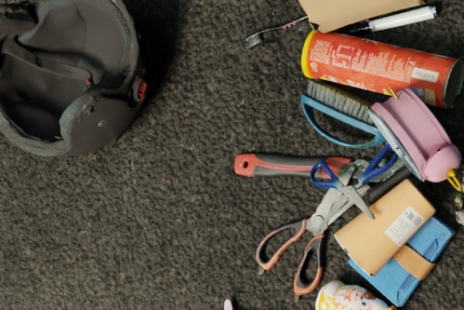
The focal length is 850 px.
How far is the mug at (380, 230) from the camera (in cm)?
112.2
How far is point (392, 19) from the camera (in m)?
1.172
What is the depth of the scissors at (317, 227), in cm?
122.6
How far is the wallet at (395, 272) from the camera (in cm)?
117.0
